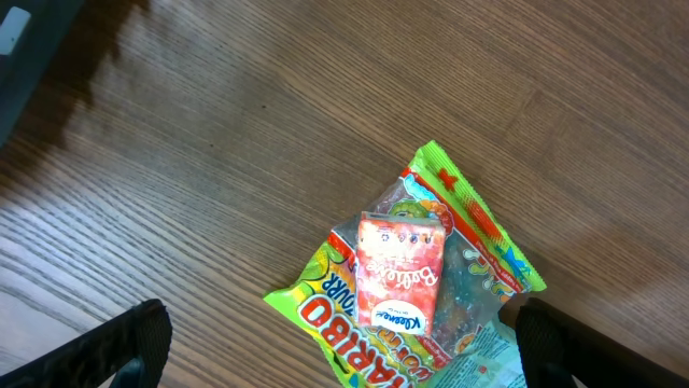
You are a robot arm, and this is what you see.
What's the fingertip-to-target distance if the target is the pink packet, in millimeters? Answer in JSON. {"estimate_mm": 120}
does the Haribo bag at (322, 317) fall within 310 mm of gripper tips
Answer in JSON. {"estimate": true}
